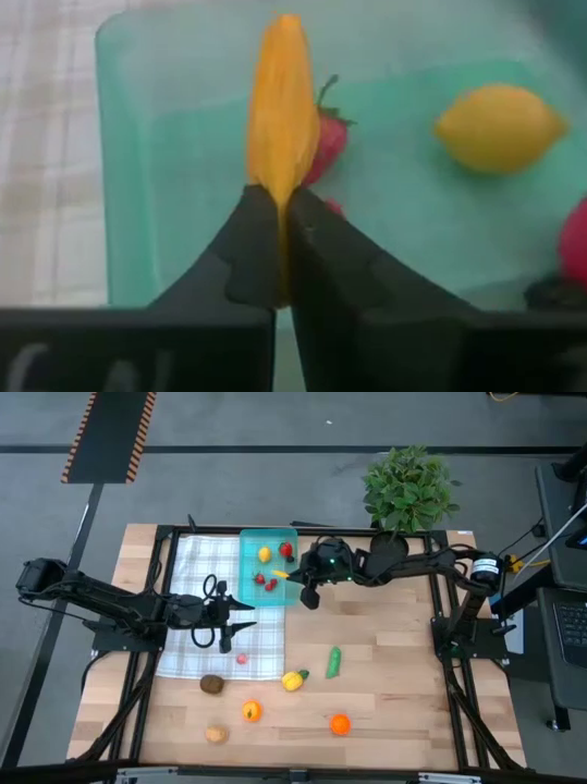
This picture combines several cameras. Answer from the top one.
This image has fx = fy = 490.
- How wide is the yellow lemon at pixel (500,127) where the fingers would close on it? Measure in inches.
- Maybe 1.8in.
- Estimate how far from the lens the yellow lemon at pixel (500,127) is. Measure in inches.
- About 8.8in from the camera.
